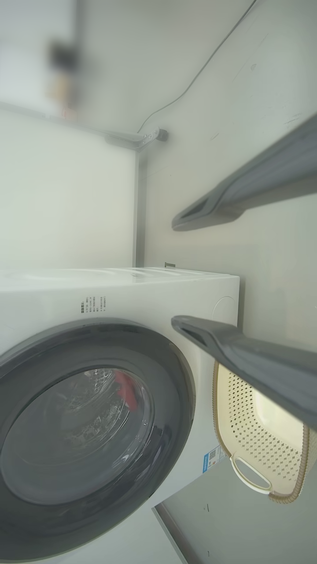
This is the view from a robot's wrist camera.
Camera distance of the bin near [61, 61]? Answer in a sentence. It's roughly 213.3 centimetres from the lens.
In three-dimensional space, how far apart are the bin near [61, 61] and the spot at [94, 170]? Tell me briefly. Just about 242.9 centimetres.
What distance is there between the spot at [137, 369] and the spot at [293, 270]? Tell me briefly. Roughly 40.0 centimetres in a straight line.
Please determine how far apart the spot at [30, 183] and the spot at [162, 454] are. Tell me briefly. About 94.0 centimetres apart.
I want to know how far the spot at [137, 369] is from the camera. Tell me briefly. Roughly 41.5 centimetres from the viewpoint.
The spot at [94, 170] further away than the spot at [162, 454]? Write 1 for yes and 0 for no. 1
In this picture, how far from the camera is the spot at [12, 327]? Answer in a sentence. It's about 30.9 centimetres away.
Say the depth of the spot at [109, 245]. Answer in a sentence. I'd estimate 94.9 centimetres.
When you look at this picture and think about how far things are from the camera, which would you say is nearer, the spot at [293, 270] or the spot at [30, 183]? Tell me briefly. The spot at [293, 270], it seems.
